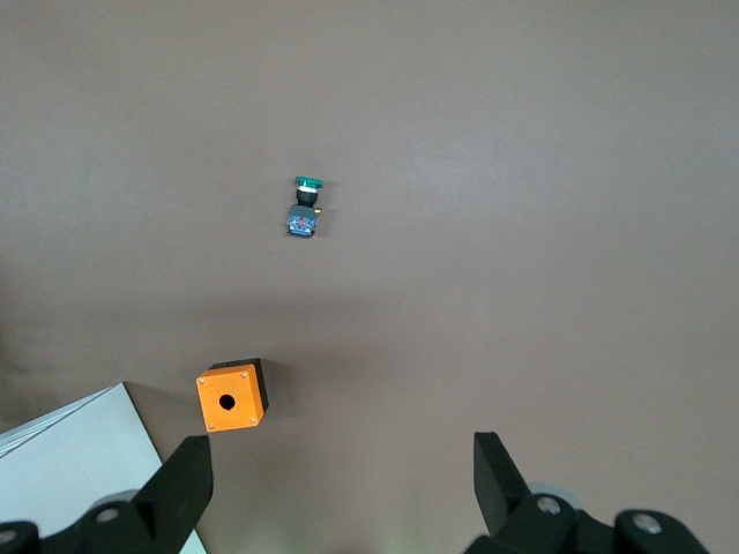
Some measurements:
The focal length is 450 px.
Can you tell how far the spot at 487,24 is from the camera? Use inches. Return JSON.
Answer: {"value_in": 23}
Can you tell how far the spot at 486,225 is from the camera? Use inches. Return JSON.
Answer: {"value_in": 25}
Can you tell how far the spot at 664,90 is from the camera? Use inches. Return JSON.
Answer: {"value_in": 24}
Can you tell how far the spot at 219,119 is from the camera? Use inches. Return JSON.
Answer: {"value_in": 24}
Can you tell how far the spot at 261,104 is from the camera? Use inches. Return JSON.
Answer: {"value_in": 24}
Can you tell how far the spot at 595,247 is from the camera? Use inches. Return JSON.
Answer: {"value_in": 25}
